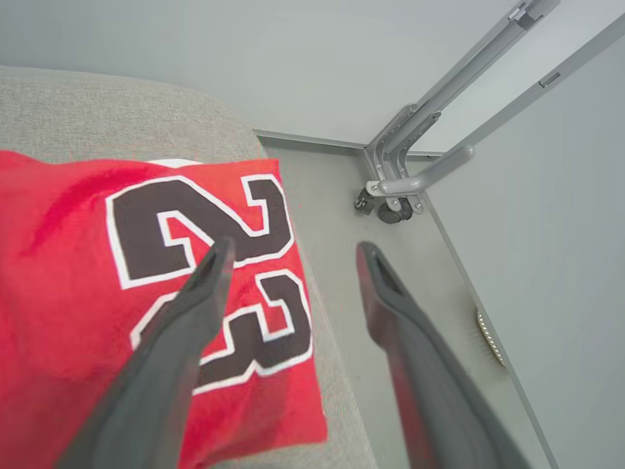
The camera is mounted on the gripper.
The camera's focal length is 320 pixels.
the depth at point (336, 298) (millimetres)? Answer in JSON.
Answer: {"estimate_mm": 631}
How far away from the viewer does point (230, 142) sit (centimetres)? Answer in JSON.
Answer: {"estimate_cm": 29.0}
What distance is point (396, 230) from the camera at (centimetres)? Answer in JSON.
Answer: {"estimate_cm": 79.3}
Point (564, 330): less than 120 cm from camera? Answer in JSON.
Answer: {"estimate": true}
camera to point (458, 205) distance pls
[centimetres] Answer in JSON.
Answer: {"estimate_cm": 73.6}
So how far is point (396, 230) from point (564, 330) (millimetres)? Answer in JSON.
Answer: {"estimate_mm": 371}
